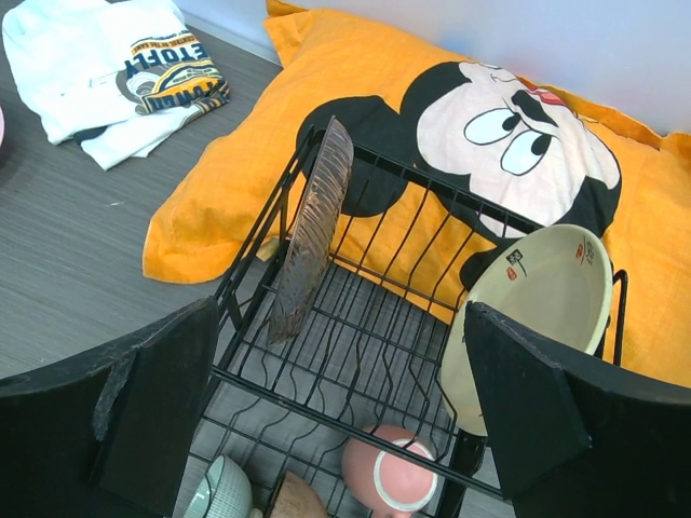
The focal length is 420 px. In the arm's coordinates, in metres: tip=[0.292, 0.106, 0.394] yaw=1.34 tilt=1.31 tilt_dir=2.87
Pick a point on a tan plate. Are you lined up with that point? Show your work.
Tan plate: at (551, 283)
Where the gripper would land, going straight down: (291, 406)
Error right in the picture ≈ 0.159 m
Error up in the picture ≈ 0.060 m
Picture right, in the arm's axes = (cos(yaw), sin(yaw)) = (cos(1.34), sin(1.34)) = (0.229, 0.973)
Picture up, in the arm's axes = (-sin(yaw), cos(yaw)) = (-0.973, 0.229)
Move = error right × picture right + error up × picture up = 0.159 × (0.229, 0.973) + 0.060 × (-0.973, 0.229) = (-0.022, 0.168) m
Goal = tip + move = (0.292, 0.106) + (-0.022, 0.168) = (0.270, 0.274) m
Distance to move = √((-0.022)² + 0.168²) = 0.169 m
Lined up (within 0.02 m)? 0.169 ≥ 0.02, so no
